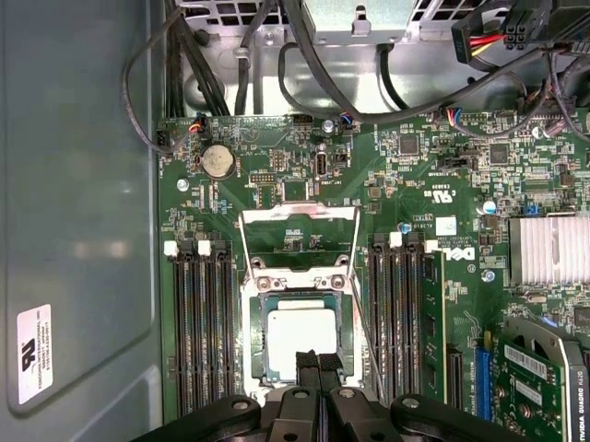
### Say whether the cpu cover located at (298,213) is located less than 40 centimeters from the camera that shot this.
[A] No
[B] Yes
B

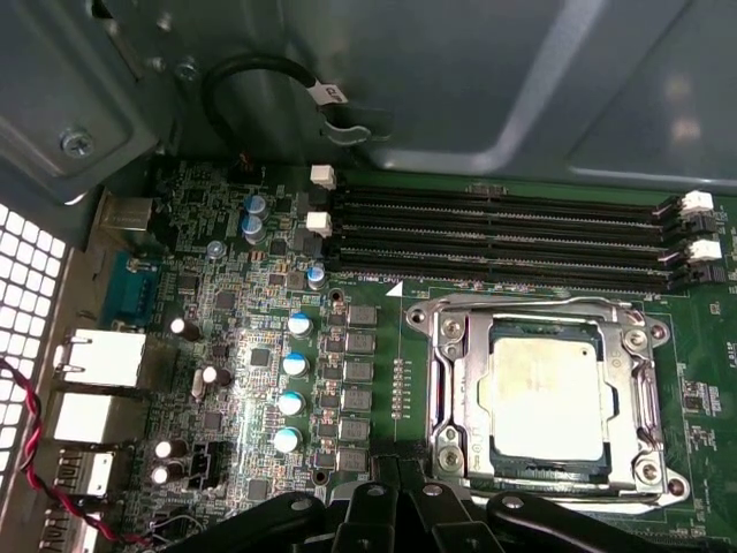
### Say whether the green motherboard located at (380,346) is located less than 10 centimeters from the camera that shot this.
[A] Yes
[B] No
B

